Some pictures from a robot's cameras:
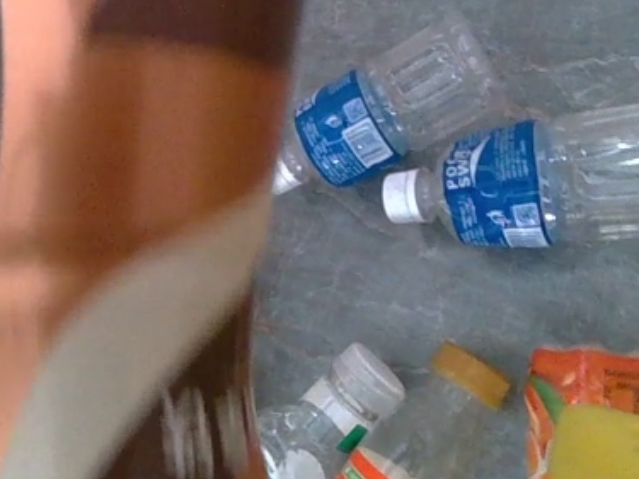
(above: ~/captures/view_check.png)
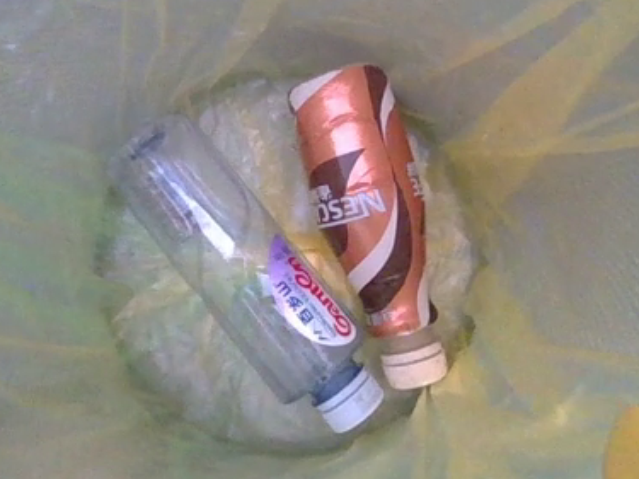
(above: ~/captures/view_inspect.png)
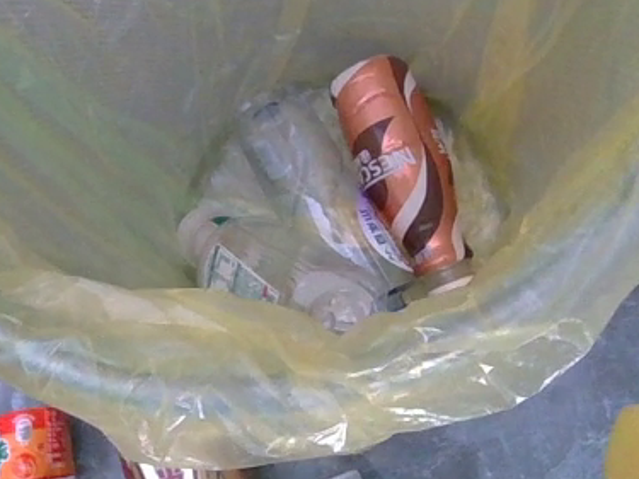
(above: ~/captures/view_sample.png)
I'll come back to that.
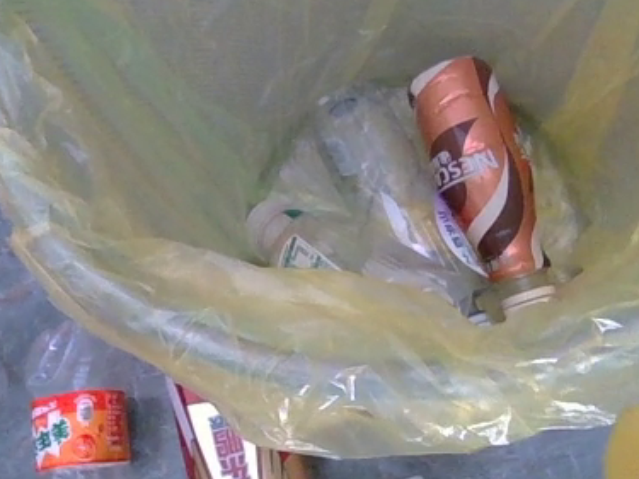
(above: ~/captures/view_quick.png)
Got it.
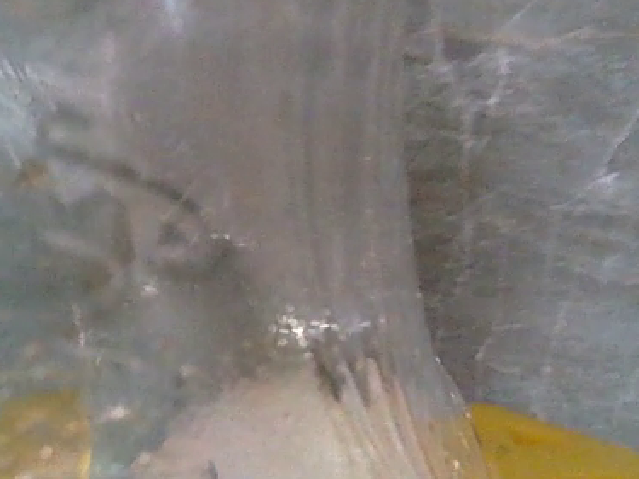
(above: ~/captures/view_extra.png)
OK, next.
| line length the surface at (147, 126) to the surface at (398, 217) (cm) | 3.8 |
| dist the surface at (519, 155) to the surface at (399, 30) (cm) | 2.6 |
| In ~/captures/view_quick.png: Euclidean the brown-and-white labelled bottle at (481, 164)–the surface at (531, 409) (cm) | 27.5 |
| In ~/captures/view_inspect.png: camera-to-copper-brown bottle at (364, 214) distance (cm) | 33.4 |
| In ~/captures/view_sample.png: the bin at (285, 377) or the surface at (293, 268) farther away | surface at (293, 268) |
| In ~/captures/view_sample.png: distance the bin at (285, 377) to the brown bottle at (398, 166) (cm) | 27.1 |
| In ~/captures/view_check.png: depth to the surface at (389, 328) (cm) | 41.5 |
